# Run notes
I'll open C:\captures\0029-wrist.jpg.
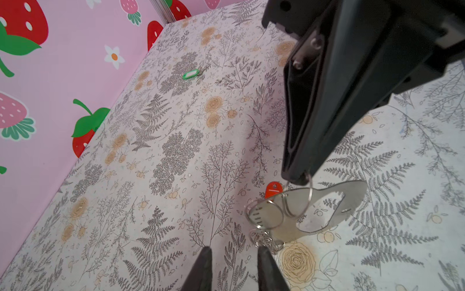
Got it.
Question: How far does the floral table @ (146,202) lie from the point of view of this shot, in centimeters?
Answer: 33.4

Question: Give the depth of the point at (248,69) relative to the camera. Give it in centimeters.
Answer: 40.9

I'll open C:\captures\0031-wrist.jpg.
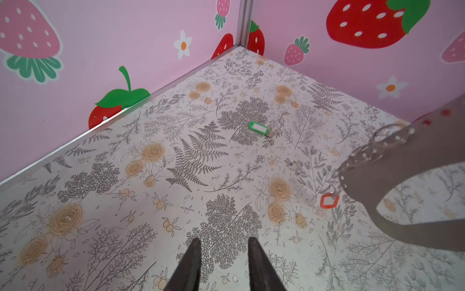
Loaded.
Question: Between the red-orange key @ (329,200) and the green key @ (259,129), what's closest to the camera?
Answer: red-orange key

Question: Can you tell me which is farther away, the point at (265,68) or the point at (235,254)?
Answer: point at (265,68)

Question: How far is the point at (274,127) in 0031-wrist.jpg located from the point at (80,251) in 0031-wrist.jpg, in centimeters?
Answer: 38.0

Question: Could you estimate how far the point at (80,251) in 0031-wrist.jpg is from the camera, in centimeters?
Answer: 21.3

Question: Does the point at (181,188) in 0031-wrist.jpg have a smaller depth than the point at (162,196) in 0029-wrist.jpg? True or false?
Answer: True.

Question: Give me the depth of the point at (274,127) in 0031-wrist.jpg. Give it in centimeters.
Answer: 36.8

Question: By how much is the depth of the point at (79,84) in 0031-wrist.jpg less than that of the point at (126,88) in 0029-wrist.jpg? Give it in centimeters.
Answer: 28.0

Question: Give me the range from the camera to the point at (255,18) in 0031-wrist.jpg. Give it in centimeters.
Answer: 56.0

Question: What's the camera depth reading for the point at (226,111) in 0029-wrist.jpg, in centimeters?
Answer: 37.2

